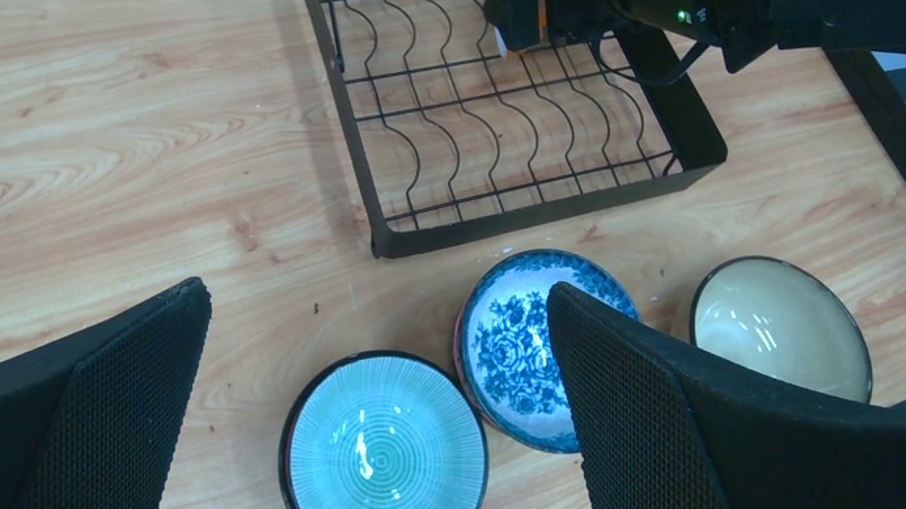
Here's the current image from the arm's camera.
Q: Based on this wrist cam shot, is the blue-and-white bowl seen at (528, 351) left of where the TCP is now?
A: no
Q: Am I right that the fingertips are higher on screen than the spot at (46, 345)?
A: yes
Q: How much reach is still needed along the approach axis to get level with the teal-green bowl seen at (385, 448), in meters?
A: 0.029 meters
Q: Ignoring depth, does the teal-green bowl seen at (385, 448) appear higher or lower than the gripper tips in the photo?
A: lower
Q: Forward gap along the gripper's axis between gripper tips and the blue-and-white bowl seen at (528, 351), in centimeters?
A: 9.6 centimeters
